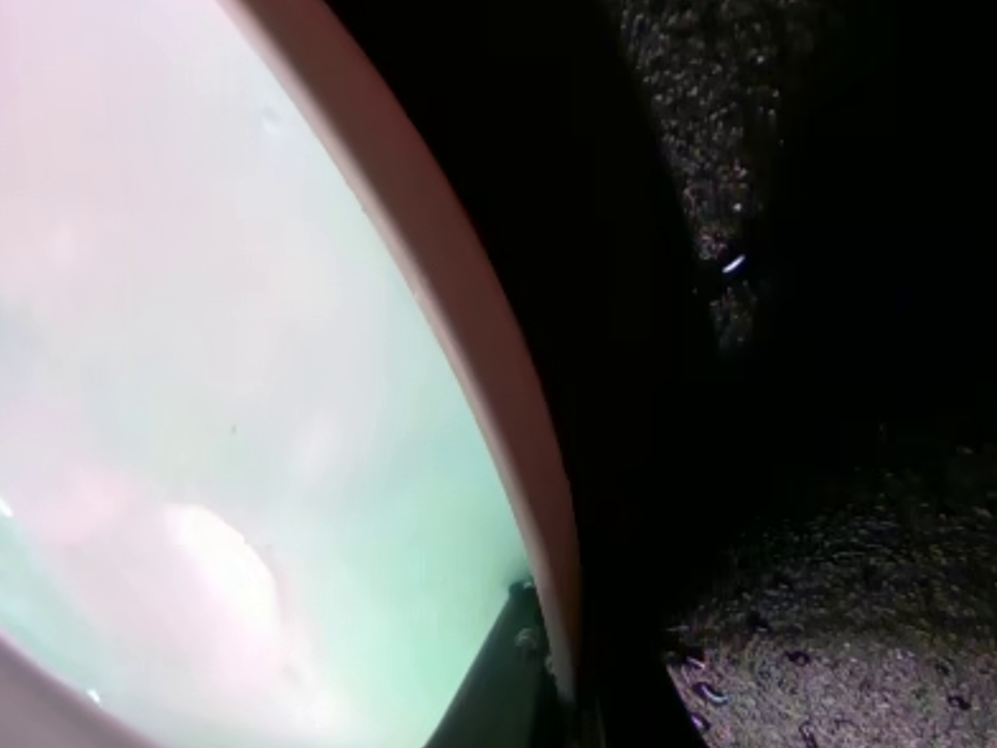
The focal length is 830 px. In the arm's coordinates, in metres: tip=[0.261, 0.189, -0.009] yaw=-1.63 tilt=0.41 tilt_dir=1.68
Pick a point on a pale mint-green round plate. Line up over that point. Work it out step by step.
Pale mint-green round plate: at (166, 492)
Where the gripper would land: (609, 563)
Offset right in the picture ≈ -0.076 m
Offset up in the picture ≈ -0.008 m (as if seen from straight overhead; perspective puts the point's pixel above the landing spot)
Picture right, in the arm's axes = (cos(yaw), sin(yaw)) = (cos(-1.63), sin(-1.63)) = (-0.059, -0.998)
Picture up, in the arm's axes = (-sin(yaw), cos(yaw)) = (0.998, -0.059)
Move = offset right * picture right + offset up * picture up = -0.076 * (-0.059, -0.998) + (-0.008) * (0.998, -0.059) = (-0.004, 0.076) m
Goal = tip + move = (0.261, 0.189) + (-0.004, 0.076) = (0.257, 0.265) m
Length of the move = sqrt((-0.004)^2 + 0.076^2) = 0.076 m
Already lined up (within 0.02 m)? 0.076 >= 0.02, so no
